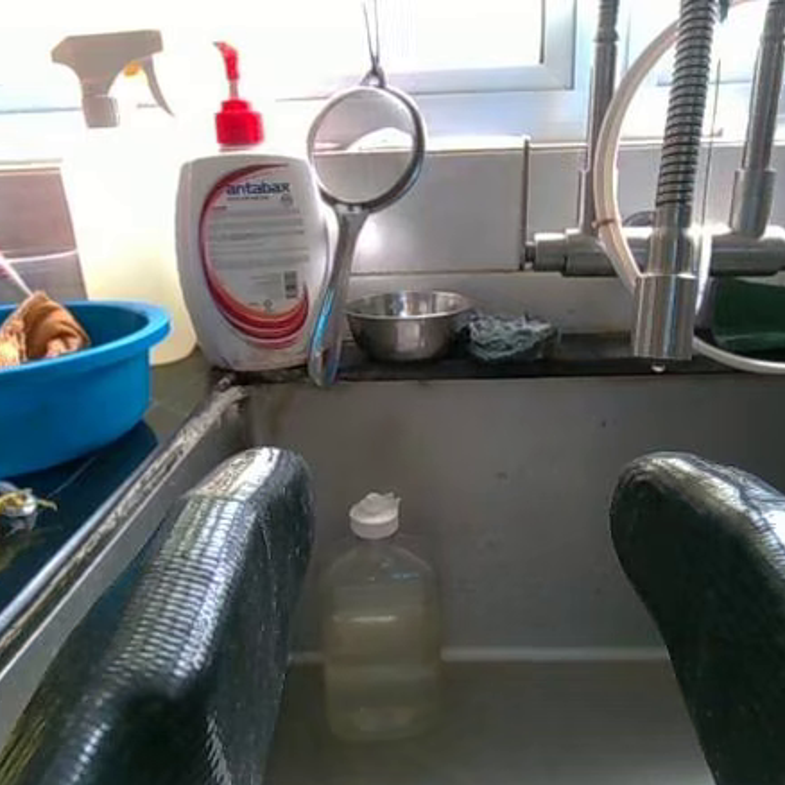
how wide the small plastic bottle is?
84 millimeters
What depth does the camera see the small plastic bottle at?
459 millimeters
